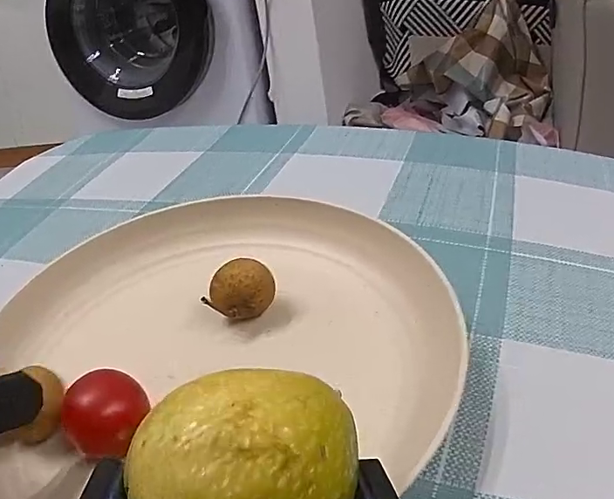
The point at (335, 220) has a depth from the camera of 25 centimeters.
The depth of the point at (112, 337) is 22 centimeters.
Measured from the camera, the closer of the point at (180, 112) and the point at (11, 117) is the point at (180, 112).
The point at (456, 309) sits 18 centimeters from the camera.
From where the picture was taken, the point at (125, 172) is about 39 centimeters away.
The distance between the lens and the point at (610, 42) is 66 centimeters.
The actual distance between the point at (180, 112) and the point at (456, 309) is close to 117 centimeters.
